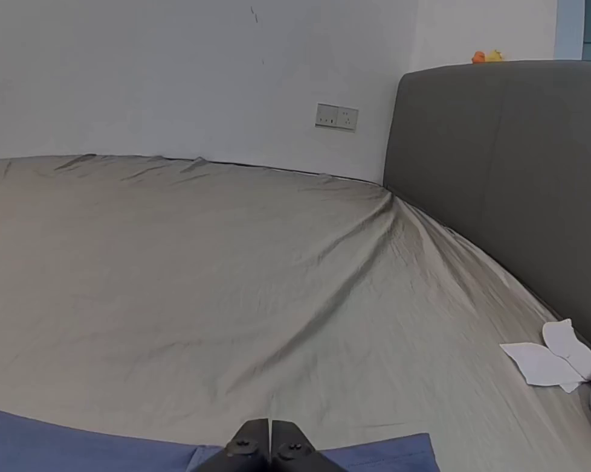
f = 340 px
Q1. Quick sanity check: the surface at x=4, y=394 more than 50 centimetres out from the camera? (yes/no)
A1. no

Q2. Is the surface at x=498, y=86 out past 100 centimetres from the camera? (yes/no)
A2. no

Q3. quick q: the surface at x=36, y=303 under 63 centimetres from the cam? (yes/no)
A3. yes

Q4. i need the depth for the surface at x=501, y=166
[centimeters]
A4. 73.1 centimetres

Q5. Does the surface at x=344, y=110 appear closer to the camera than the surface at x=541, y=325 in this picture? (yes/no)
A5. no

